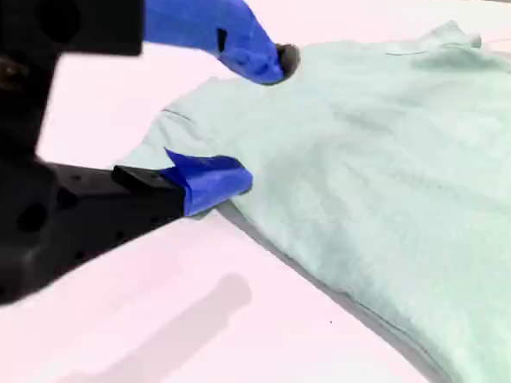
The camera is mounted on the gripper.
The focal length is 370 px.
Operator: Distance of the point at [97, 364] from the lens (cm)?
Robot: Approximately 12.7 centimetres
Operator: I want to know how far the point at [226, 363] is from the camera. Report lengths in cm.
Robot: Approximately 12.1 centimetres
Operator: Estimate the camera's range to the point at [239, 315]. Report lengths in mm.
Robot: Approximately 133 millimetres
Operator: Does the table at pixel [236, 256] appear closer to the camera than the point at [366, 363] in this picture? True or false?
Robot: False
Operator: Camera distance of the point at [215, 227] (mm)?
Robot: Approximately 170 millimetres
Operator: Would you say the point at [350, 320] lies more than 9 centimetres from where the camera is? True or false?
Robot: True
